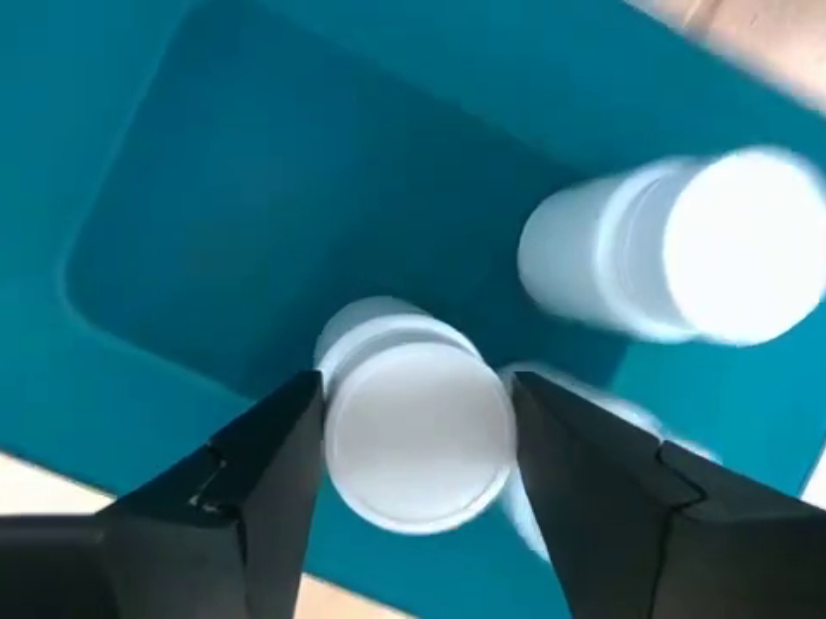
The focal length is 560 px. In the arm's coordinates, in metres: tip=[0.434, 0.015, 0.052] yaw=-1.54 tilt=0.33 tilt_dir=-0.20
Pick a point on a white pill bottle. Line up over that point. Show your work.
White pill bottle: at (413, 429)
Going straight down, the gripper lands at: (429, 401)
Offset right in the picture: about -0.004 m
Offset up in the picture: about -0.004 m
Picture right, in the arm's axes = (cos(yaw), sin(yaw)) = (cos(-1.54), sin(-1.54)) = (0.031, -1.000)
Picture up, in the arm's axes = (-sin(yaw), cos(yaw)) = (1.000, 0.031)
Move = offset right * picture right + offset up * picture up = -0.004 * (0.031, -1.000) + (-0.004) * (1.000, 0.031) = (-0.004, 0.004) m
Goal = tip + move = (0.434, 0.015) + (-0.004, 0.004) = (0.430, 0.019) m
Length of the move = sqrt((-0.004)^2 + 0.004^2) = 0.006 m
Already lined up (within 0.02 m)? 0.006 < 0.02, so yes
